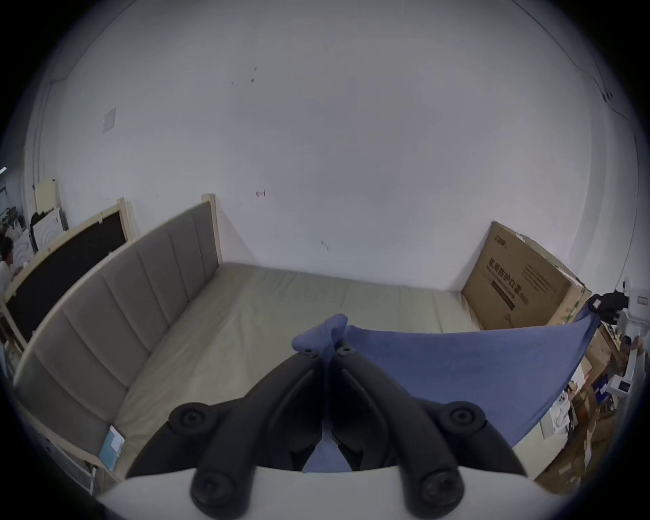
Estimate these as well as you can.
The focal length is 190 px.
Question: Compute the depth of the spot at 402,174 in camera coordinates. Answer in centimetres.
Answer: 74.8 cm

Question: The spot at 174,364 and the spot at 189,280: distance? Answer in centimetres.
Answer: 37.5 cm

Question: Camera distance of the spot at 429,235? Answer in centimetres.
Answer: 88.1 cm

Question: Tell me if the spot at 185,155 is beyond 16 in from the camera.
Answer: yes

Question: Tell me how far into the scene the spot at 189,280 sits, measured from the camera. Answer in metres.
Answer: 0.703 m

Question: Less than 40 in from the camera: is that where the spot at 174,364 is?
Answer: yes

